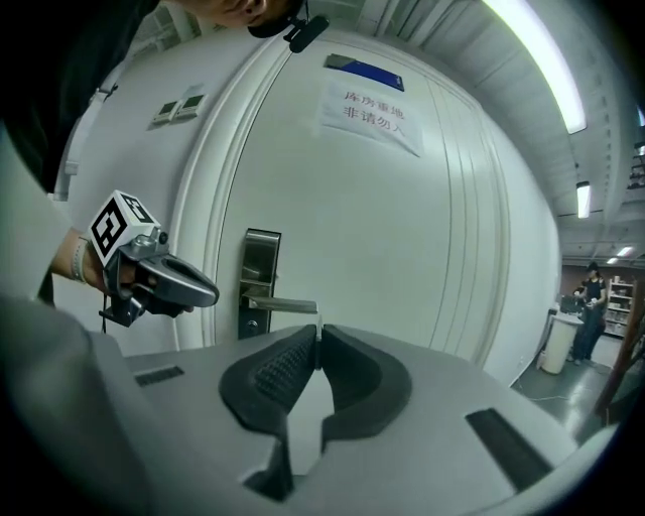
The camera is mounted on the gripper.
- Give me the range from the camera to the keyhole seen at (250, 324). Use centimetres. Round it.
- It's roughly 28 cm from the lens.
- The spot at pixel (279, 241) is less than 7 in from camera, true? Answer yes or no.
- no
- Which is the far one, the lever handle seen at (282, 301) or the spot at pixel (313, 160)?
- The spot at pixel (313, 160) sits farther back.
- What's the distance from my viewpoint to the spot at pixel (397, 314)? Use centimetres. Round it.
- About 34 cm.
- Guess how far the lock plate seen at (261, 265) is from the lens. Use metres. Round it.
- It's 0.29 m away.
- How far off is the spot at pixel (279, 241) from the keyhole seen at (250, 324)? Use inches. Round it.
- Somewhere around 7 in.
